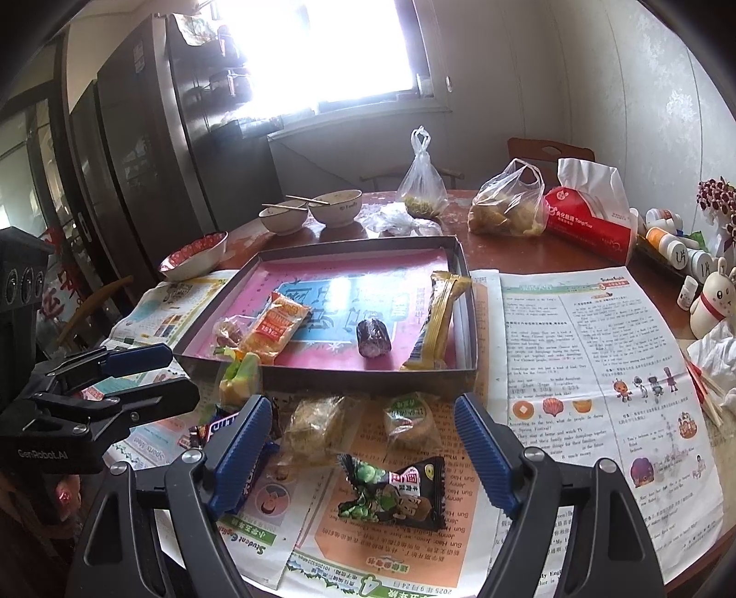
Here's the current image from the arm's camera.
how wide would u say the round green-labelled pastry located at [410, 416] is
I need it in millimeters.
33 millimeters.
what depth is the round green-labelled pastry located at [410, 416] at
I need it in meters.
0.182 meters.
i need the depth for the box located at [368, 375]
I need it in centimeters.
20.1 centimeters.
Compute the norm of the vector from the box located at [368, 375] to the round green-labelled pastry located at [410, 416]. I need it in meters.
0.042 meters.
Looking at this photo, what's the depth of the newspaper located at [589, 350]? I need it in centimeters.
21.4 centimeters.
